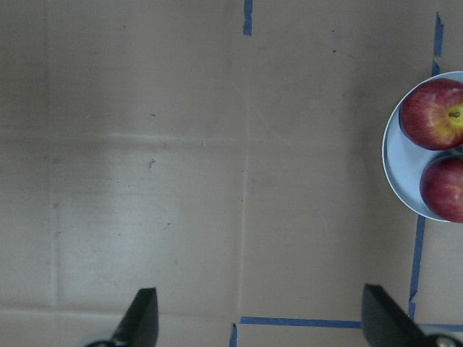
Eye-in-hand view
Input: my fingertips and the plate at pixel (406, 160), less than 30 inches apart? Write 1 for yes and 0 for no.
Output: 1
Input: sideways offset the apple at pixel (431, 110) vs gripper
Tell me briefly.
Output: About 7.6 inches right.
Input: Still short of the apple at pixel (431, 110) after the jaws advance 3 inches straight ahead? Write 1 for yes and 0 for no.
Output: 1
